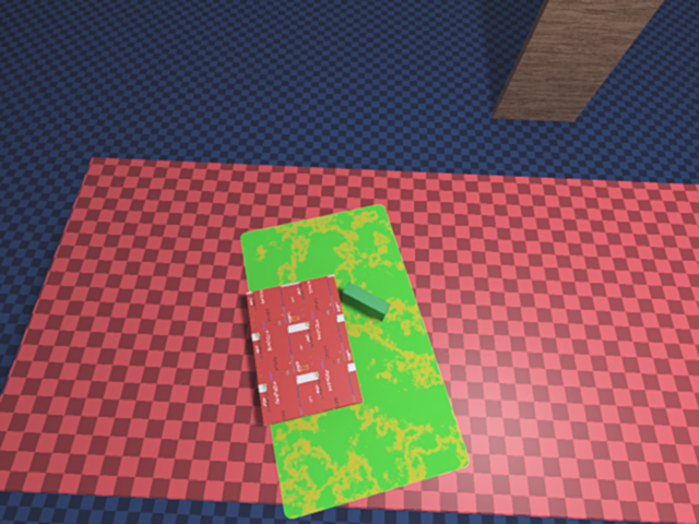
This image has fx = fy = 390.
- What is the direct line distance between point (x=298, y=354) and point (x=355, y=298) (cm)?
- about 11 cm
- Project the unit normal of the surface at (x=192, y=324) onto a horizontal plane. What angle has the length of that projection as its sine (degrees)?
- about 0°
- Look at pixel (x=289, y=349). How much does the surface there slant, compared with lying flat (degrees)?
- about 0°
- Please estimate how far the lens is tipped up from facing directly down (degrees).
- about 24°
